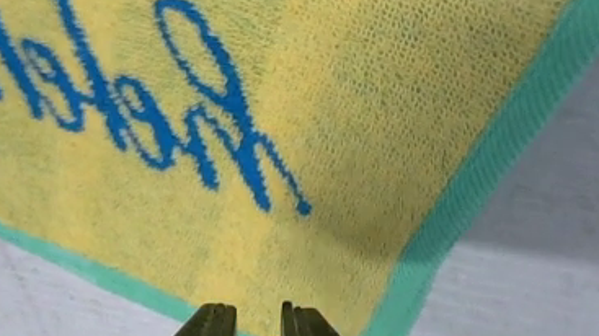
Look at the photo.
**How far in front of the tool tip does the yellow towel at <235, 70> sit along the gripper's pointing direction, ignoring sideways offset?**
4 cm.

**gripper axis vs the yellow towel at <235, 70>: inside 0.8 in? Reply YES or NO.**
NO.

